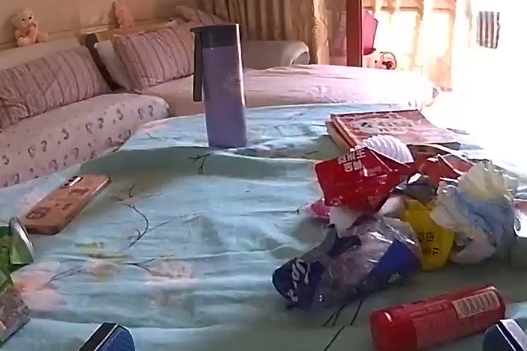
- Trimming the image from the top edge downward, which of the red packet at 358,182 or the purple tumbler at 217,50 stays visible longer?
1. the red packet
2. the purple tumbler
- 1
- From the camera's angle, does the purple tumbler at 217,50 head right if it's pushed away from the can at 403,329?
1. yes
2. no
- 2
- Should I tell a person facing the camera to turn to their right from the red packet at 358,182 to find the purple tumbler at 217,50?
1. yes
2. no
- 1
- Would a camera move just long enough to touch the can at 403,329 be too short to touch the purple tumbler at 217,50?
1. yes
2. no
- 1
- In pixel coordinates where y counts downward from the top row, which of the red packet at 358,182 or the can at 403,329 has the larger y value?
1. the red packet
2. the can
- 2
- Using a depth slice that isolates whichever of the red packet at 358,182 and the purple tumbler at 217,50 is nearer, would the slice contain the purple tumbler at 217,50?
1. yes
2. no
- 2
